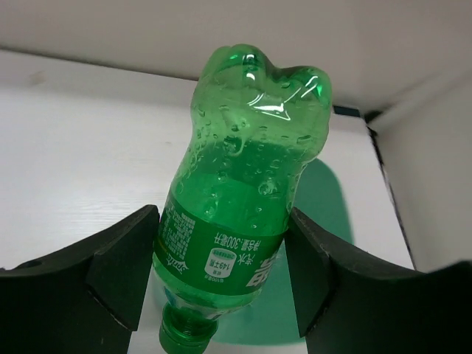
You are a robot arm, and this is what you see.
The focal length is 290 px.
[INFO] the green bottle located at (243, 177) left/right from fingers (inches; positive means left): -0.4
